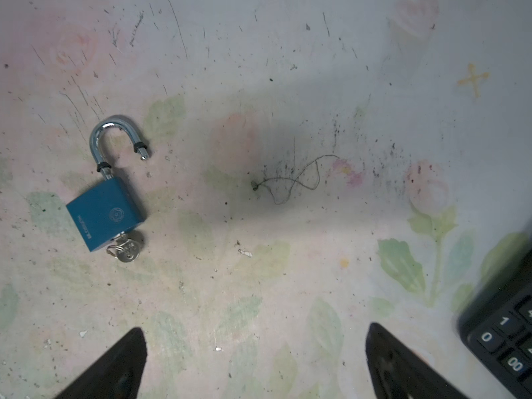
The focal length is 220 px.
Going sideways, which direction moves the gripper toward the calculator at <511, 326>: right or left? Right.
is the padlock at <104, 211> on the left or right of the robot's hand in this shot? Left.
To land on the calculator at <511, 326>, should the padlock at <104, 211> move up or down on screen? Down.
